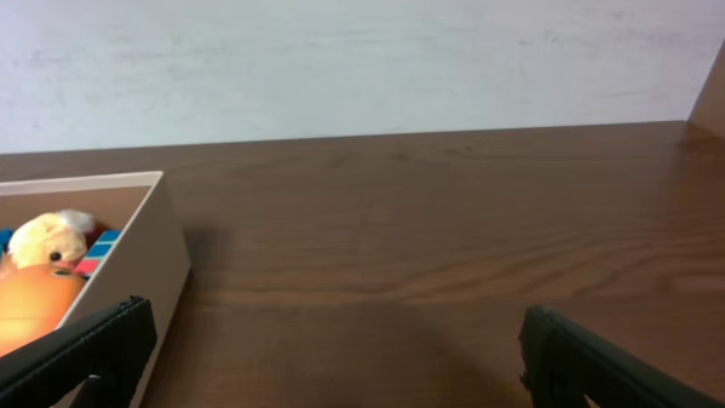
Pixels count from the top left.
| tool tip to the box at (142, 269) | 219 mm |
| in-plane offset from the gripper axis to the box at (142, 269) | 133 mm to the left and 91 mm down |
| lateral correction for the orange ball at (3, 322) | left |
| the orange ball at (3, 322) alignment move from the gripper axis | 192 mm to the left and 93 mm down |
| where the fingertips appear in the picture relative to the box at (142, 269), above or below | below |
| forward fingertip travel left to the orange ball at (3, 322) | 99 mm |
